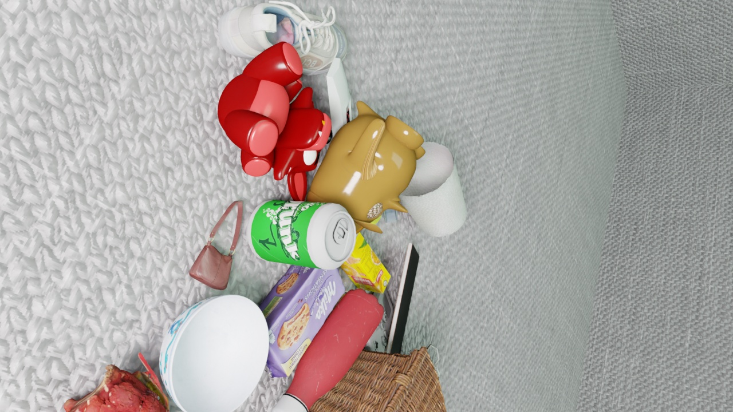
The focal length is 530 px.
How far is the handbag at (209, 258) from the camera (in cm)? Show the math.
Edge pixels: (242, 201), (198, 280)
Real size ~ 11.9 cm
Size in the image = sqrt((242 - 198)**2 + (280 - 201)**2) = 90 px
Depth = focal length * real size / size in the image = 530 * 11.9 / 90 = 70.1 cm
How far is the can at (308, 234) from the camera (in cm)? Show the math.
Edge pixels: (246, 230), (356, 236)
Real size ~ 15.0 cm
Size in the image = sqrt((356 - 246)**2 + (236 - 230)**2) = 110 px
Depth = focal length * real size / size in the image = 530 * 15.0 / 110 = 72.3 cm
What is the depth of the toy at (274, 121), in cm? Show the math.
Edge pixels: (242, 73), (304, 199)
Real size ~ 19.0 cm
Size in the image = sqrt((304 - 242)**2 + (199 - 73)**2) = 140 px
Depth = focal length * real size / size in the image = 530 * 19.0 / 140 = 71.9 cm
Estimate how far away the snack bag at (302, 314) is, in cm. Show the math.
Edge pixels: (336, 269), (269, 371)
Real size ~ 18.2 cm
Size in the image = sqrt((336 - 269)**2 + (371 - 269)**2) = 122 px
Depth = focal length * real size / size in the image = 530 * 18.2 / 122 = 79.1 cm
